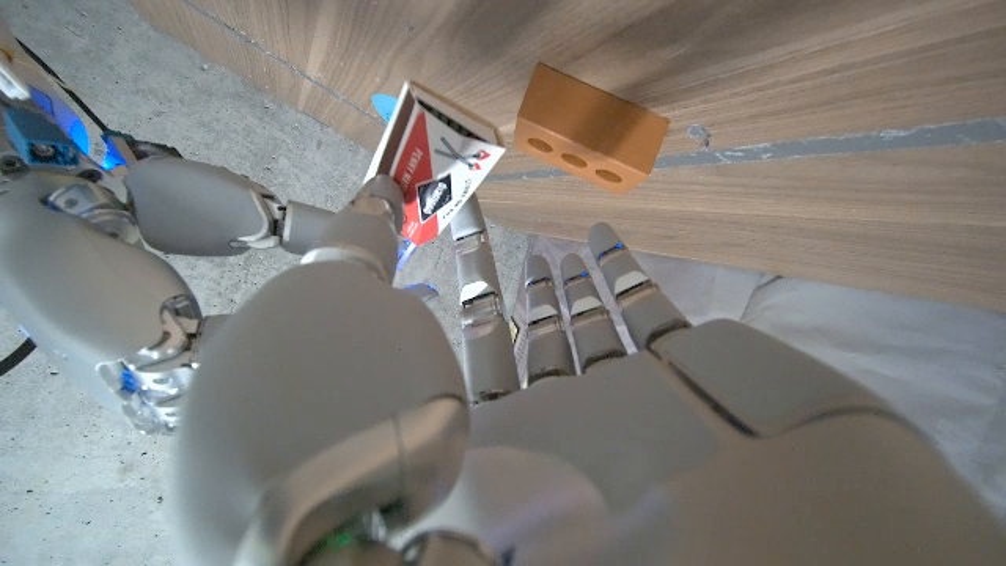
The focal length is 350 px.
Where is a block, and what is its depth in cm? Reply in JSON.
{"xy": [588, 132], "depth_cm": 24.6}
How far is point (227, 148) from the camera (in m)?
0.625
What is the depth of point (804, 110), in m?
0.190
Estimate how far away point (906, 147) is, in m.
0.185
